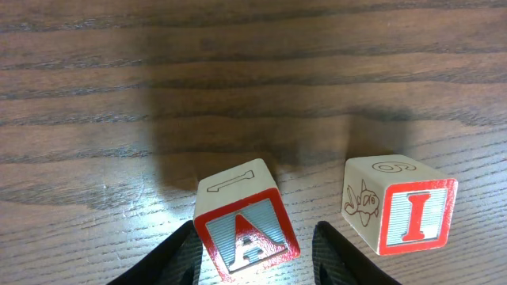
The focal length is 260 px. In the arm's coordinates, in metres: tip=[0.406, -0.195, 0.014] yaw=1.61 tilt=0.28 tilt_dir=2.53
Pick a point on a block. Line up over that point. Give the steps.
Block: at (398, 197)
Spot straight below the gripper: (252, 233)
Error right in the image ≈ 0.052 m
Error up in the image ≈ 0.015 m
Image right, in the arm's axes = (cos(yaw), sin(yaw)) = (cos(1.61), sin(1.61)) = (-0.039, 0.999)
Image up, in the arm's axes = (-sin(yaw), cos(yaw)) = (-0.999, -0.039)
Move = error right * image right + error up * image up = 0.052 * (-0.039, 0.999) + 0.015 * (-0.999, -0.039) = (-0.017, 0.051) m
Goal = tip + move = (0.406, -0.195) + (-0.017, 0.051) = (0.389, -0.144) m
Distance to move = sqrt((-0.017)^2 + 0.051^2) = 0.054 m
Lined up already (within 0.02 m)? 0.054 >= 0.02, so no
